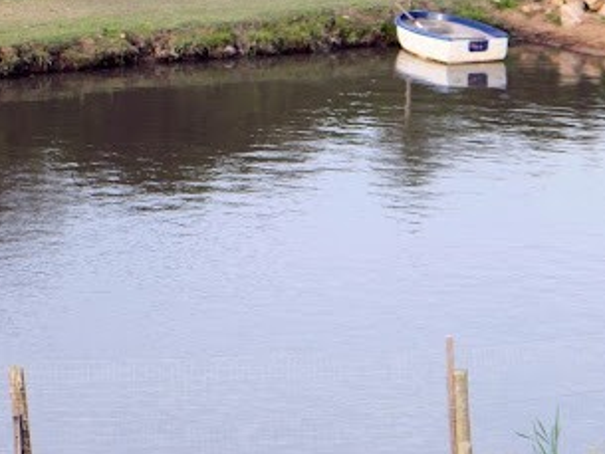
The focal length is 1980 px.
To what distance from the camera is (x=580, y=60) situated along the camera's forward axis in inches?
2064

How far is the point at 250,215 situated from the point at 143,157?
567 centimetres

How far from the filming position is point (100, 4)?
181 ft

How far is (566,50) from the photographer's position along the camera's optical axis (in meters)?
53.5

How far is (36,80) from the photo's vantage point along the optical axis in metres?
50.9

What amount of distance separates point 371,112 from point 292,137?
3.04 meters

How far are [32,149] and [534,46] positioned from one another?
55.2 ft

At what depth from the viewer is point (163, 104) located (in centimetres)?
4768

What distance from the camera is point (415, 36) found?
5175 centimetres

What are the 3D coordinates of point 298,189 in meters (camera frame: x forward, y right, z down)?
(39.03, -0.08, -0.74)

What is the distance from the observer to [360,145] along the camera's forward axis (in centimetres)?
4265

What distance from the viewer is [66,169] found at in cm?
4098

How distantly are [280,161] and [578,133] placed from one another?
6.75m

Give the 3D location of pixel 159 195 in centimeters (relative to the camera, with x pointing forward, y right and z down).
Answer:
(3887, -281, -63)

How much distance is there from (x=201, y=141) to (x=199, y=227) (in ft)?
24.5

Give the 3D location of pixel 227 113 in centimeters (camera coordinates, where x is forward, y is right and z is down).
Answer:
(4647, -177, -266)

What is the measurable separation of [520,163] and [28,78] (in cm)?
1573

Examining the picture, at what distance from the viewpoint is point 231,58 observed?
53.2 metres
